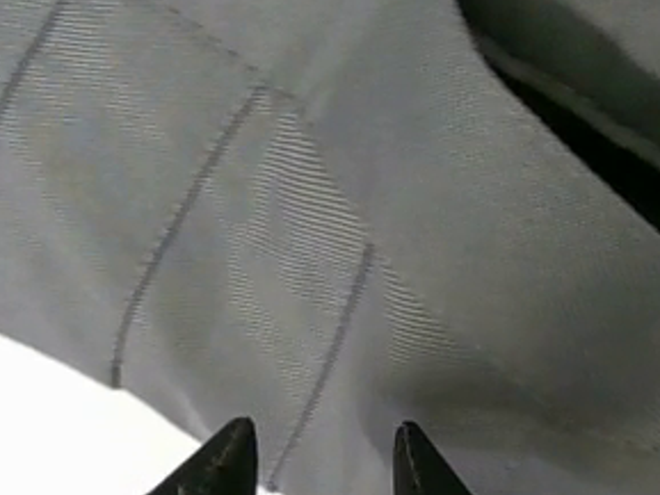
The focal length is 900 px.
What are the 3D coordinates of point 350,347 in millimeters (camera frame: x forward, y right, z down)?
(169, 4, 19)

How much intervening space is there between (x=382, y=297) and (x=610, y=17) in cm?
6.0

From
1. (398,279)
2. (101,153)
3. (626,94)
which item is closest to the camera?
(626,94)

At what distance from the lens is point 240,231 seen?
177mm

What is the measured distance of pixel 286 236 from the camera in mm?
171

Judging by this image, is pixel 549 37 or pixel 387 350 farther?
pixel 387 350

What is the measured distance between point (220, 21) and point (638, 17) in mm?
71

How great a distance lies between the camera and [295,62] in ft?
0.518

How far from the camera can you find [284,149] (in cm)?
16.6

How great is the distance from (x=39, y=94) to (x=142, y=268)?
0.040 m

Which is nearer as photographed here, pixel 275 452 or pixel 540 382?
pixel 540 382

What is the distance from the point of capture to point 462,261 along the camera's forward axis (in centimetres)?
14.7

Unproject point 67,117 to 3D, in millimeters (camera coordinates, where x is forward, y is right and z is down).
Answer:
(183, -52, -26)

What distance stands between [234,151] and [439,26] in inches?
1.97

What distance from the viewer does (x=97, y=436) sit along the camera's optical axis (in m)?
0.289

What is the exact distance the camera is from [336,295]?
168 mm

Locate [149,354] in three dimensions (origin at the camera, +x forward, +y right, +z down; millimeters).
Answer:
(197, -39, 24)

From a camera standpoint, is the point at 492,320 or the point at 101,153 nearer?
the point at 492,320

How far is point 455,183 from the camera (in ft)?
0.475

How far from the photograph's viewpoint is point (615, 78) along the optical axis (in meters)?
0.134

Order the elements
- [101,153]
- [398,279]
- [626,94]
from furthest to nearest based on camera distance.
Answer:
[101,153]
[398,279]
[626,94]

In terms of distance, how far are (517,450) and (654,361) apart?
0.107ft

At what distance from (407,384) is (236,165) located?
52mm
